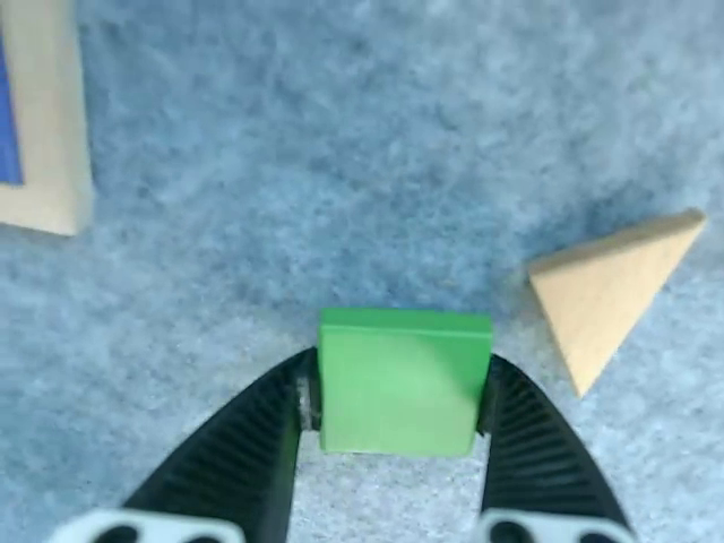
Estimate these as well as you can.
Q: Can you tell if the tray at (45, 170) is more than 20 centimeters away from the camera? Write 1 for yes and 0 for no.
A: 0
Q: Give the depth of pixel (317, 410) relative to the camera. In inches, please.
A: Maybe 4.4 inches.
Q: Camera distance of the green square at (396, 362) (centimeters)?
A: Around 10.7 centimeters.
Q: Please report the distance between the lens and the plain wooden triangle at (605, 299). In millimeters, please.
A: Somewhere near 109 millimeters.
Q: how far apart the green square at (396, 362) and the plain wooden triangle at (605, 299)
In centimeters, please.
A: Just about 4.7 centimeters.
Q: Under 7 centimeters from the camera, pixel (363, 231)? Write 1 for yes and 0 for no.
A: 0
